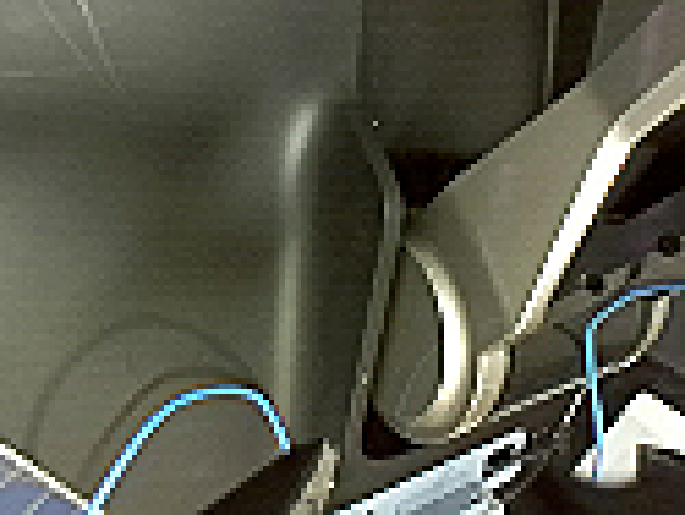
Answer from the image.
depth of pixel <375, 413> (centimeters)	31
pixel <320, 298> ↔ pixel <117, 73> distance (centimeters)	13
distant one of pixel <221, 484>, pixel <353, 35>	pixel <221, 484>
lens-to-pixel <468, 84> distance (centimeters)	32
